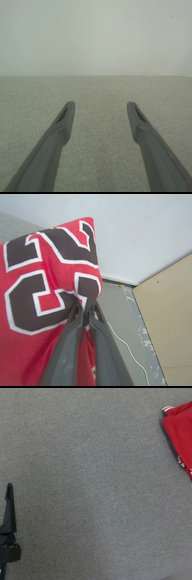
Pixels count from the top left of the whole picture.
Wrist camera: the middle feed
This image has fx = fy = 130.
> For this image, determine the depth of the point at <151, 269>.
That's 90.5 centimetres.
> How far away from the viewer does the point at <133, 304> sit?
About 102.0 centimetres.
> What's the depth to the point at <138, 255>?
Roughly 74.1 centimetres from the viewpoint.
> I need to know: is the point at <48, 202> over 30 centimetres from the camera? Reply YES or NO.
YES
> Need the closer of the point at <188, 209> and the point at <188, 375> to the camera.
The point at <188, 209> is in front.
> Measure how far the point at <188, 209> and the point at <188, 375> are from each other.
Close to 83.9 centimetres.
